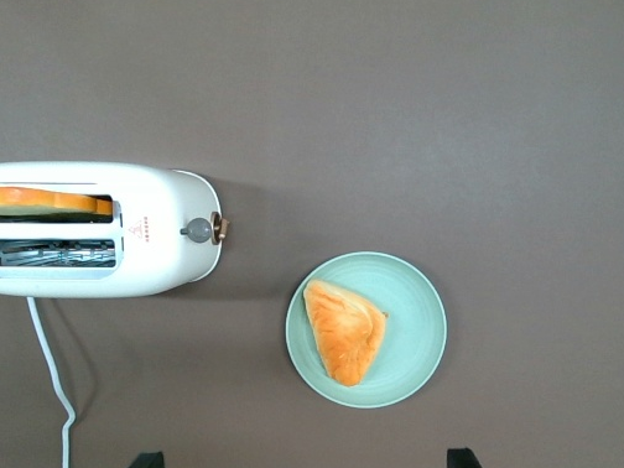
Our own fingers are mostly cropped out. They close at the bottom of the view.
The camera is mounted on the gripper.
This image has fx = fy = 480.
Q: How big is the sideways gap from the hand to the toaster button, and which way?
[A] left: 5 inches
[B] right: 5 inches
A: [A]
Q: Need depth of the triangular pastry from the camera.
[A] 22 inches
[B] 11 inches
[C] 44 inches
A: [A]
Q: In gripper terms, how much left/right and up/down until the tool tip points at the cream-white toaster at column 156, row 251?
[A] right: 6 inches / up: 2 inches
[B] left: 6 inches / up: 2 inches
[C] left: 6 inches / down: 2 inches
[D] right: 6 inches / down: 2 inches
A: [B]
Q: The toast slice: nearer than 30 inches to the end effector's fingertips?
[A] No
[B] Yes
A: [B]
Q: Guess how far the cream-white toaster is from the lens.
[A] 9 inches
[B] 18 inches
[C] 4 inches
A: [B]
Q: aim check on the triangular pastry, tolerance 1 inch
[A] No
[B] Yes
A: [A]
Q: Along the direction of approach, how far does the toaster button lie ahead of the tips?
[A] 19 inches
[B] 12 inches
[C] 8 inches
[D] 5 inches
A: [B]
